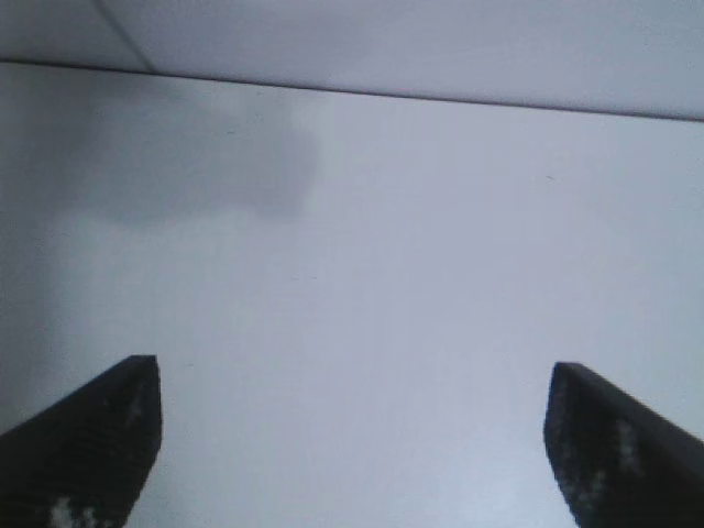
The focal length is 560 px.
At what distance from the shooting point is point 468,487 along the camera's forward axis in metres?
0.296

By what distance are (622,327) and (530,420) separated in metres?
0.071

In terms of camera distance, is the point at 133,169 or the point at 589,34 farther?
the point at 133,169

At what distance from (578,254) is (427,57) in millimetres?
135

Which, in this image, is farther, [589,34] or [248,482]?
[248,482]

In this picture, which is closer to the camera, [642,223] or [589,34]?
[589,34]

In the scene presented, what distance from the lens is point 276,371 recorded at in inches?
11.62

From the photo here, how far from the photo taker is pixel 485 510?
0.970 feet

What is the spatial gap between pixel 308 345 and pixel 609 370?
0.533 feet

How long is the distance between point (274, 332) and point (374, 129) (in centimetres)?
12.3

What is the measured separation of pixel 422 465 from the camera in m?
0.296

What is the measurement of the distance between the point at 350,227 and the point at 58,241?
0.151 metres

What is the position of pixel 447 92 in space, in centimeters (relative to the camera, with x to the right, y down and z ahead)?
(5.0, -8.6, 30.8)

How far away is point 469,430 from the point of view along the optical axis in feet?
0.979

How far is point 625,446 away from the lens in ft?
0.308

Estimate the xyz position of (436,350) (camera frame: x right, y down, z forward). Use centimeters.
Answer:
(4.3, 5.3, 30.1)

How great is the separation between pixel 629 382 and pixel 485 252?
0.103 meters

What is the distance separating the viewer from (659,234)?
0.315m

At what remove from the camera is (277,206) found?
11.92 inches

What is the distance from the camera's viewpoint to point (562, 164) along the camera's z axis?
0.315 m

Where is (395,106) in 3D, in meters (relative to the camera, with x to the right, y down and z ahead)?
(0.022, -0.081, 0.312)
